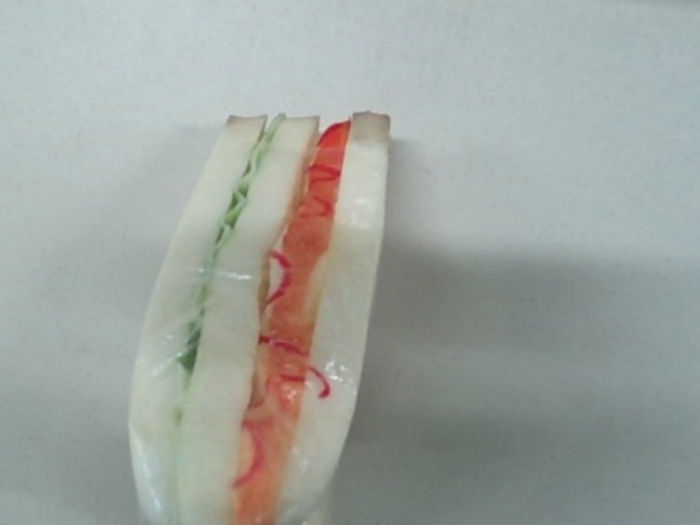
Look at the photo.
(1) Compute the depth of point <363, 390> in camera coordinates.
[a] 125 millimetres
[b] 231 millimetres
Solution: b
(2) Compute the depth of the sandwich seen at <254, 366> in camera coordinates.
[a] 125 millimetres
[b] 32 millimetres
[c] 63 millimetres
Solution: a
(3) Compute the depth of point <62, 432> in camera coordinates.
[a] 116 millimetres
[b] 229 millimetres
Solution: b
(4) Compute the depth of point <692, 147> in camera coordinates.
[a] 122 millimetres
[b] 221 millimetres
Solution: b
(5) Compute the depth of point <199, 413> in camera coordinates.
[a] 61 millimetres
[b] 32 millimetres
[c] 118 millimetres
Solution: c
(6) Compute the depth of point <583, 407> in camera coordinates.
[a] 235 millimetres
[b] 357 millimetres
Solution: a
